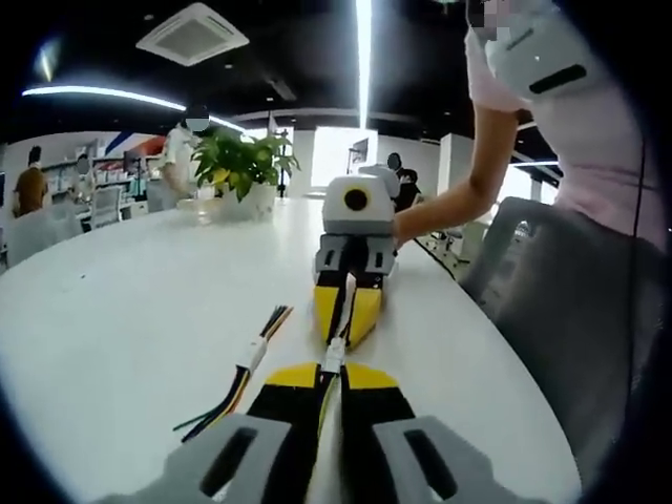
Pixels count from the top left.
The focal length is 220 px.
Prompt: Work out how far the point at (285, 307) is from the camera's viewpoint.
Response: Roughly 8.4 in.

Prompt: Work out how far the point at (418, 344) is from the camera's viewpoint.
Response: Roughly 6.9 in.

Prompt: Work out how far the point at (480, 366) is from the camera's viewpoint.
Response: Roughly 5.5 in.

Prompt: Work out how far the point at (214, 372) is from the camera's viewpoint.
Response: Roughly 4.8 in.

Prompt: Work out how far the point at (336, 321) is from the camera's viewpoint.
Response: Roughly 6.7 in.

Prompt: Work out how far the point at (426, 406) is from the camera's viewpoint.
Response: Roughly 4.3 in.

